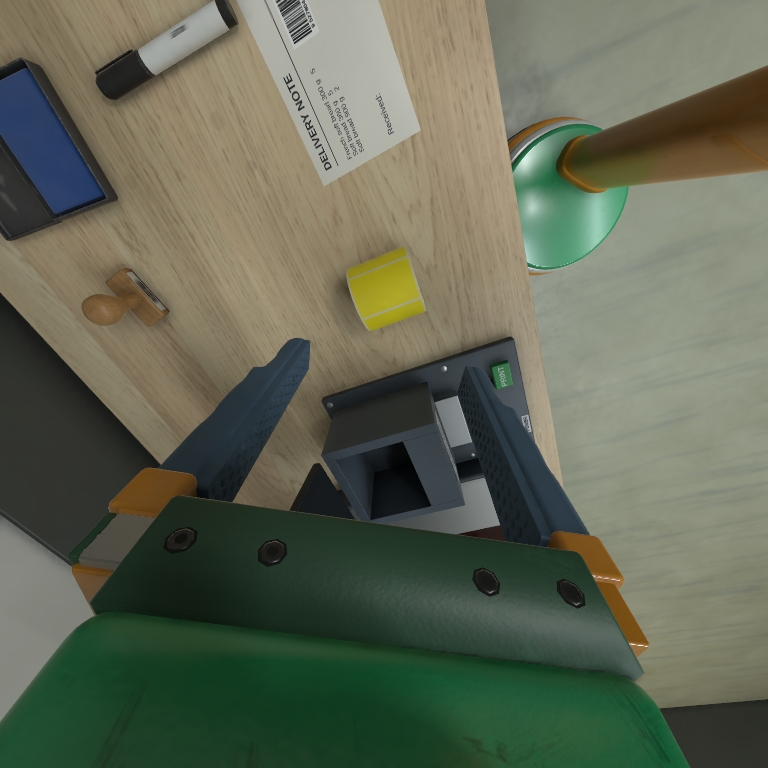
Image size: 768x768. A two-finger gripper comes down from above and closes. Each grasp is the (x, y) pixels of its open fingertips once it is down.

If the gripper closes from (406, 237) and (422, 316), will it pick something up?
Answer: Yes

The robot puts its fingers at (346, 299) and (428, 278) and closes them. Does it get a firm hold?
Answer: Yes

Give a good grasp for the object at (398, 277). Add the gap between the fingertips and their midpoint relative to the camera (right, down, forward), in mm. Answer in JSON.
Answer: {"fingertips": [[349, 303], [426, 274]], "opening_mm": 86, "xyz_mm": [3, -99, 329]}

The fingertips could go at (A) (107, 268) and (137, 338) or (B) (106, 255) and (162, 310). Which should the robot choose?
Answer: A

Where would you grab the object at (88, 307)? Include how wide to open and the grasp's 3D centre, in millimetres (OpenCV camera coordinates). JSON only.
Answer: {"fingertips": [[83, 283], [140, 332]], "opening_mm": 66, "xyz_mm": [-292, -81, 340]}

